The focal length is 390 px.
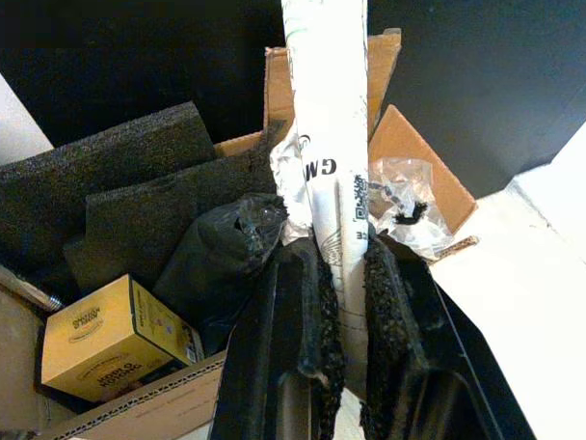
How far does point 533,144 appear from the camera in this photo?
0.88 meters

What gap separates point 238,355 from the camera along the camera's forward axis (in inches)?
2.55

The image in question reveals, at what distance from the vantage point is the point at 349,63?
86 millimetres

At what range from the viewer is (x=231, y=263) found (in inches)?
16.80

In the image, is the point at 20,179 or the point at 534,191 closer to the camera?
the point at 20,179

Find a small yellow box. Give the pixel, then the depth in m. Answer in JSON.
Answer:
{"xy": [114, 335], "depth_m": 0.370}

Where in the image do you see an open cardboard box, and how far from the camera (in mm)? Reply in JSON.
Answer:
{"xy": [412, 151], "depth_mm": 449}

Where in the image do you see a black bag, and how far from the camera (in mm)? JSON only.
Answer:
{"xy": [217, 262], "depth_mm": 418}

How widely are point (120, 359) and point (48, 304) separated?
0.10 m

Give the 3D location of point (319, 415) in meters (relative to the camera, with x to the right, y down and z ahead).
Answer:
(0.004, 0.032, 0.066)

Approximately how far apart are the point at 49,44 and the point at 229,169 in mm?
184

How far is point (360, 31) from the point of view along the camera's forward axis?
8.6 cm

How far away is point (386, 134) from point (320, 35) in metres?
0.41

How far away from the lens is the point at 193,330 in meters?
0.50

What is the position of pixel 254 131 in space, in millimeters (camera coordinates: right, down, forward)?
(-47, -109, 484)

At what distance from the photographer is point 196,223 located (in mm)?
391

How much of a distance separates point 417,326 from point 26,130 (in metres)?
0.42

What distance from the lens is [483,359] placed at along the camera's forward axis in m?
0.06

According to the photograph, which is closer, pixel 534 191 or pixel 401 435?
pixel 401 435

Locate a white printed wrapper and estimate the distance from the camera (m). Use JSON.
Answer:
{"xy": [326, 151], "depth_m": 0.086}
